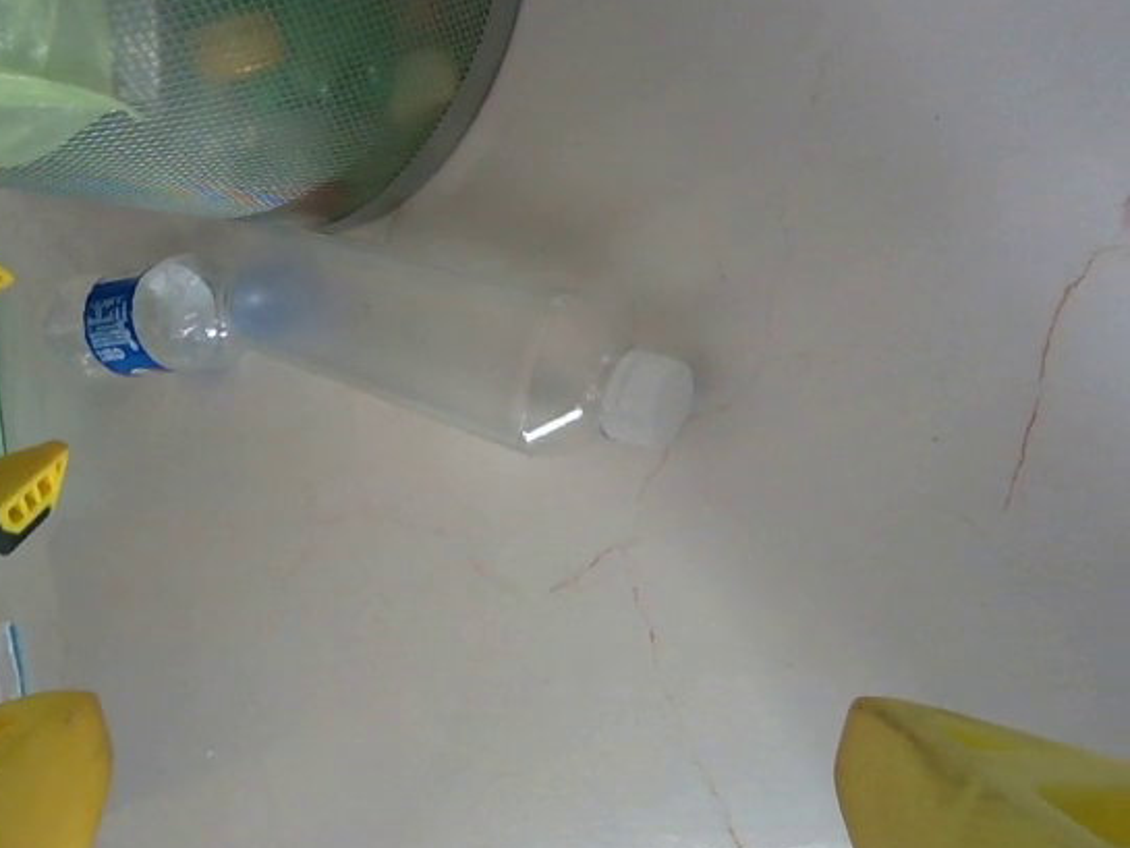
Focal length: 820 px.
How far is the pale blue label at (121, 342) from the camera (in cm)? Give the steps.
Actual size ≈ 4.9 cm
Edge pixels: (105, 283), (131, 375)
Size in pixels = sqrt((131 - 105)^2 + (375 - 283)^2) = 96 px
Depth = focal length * actual size / size in pixels = 820 * 4.9 / 96 = 41.9 cm
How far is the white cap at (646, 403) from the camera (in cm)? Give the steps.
Actual size ≈ 3.0 cm
Edge pixels: (636, 445), (658, 354)
Size in pixels = sqrt((658 - 636)^2 + (445 - 354)^2) = 94 px
Depth = focal length * actual size / size in pixels = 820 * 3.0 / 94 = 26.2 cm
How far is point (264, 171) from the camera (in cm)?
30.7
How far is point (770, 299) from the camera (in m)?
0.270
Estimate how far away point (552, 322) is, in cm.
26.4
